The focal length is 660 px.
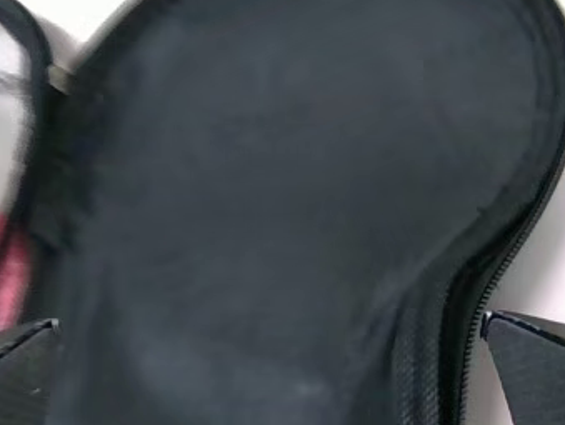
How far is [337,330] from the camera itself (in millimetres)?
168

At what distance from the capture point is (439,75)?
0.679 feet

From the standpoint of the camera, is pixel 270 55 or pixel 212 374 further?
pixel 270 55

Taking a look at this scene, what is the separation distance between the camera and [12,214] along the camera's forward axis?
0.203 meters

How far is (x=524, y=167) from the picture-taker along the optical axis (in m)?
0.180

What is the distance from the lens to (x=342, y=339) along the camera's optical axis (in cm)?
16.6

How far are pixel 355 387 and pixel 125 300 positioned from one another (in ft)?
0.239

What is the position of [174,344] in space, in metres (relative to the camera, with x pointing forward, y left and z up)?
(0.178, 0.030, -0.036)

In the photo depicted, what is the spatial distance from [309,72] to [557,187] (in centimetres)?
8.4

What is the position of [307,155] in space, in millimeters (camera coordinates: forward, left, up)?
(204, -7, 17)

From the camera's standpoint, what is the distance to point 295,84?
22.1 cm

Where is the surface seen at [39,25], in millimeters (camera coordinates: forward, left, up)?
(260, 97, 75)

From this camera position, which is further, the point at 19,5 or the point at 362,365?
the point at 19,5

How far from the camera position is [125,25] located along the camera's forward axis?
0.246 meters

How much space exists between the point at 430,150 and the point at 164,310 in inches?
3.44

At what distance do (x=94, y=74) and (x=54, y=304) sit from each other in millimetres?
91

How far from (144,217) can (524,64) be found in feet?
0.393

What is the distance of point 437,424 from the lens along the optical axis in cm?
14.2

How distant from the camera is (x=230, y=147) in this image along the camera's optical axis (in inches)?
8.39

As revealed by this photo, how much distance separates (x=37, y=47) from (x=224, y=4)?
7.4cm
